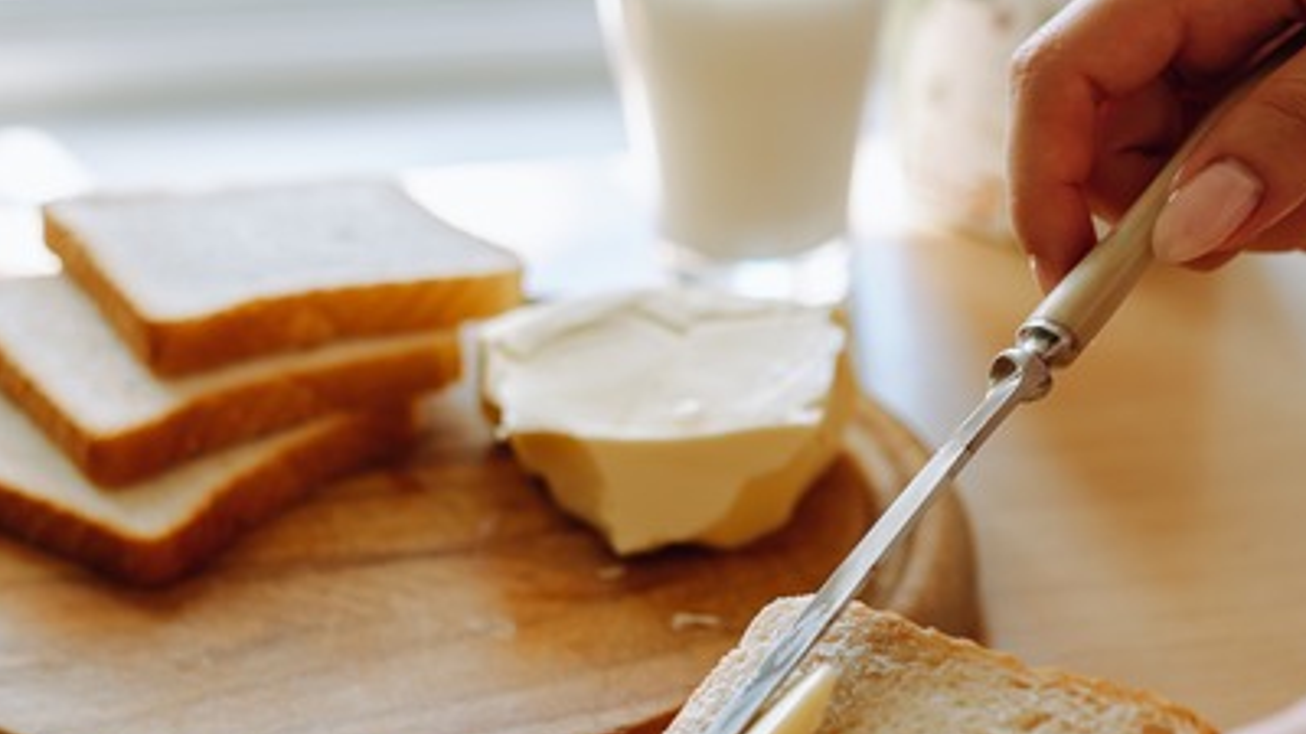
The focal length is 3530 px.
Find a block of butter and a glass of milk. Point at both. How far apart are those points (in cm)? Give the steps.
Block of butter: pixel (670, 409), depth: about 77.7 cm
Glass of milk: pixel (749, 17), depth: about 87.1 cm
Gap across the image: about 9.9 cm
Depth gap = 87.1 - 77.7 = 9.4 cm
Straight-line distance = sqrt(gap across the image^2 + depth gap^2) = sqrt(9.9^2 + 9.4^2) = 13.7 cm
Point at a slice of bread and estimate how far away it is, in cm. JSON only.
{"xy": [109, 520], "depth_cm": 76.1}
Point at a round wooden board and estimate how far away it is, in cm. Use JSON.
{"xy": [275, 686], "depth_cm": 72.7}
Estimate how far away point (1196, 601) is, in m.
0.786
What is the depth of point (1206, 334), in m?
0.920
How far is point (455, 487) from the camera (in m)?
0.801
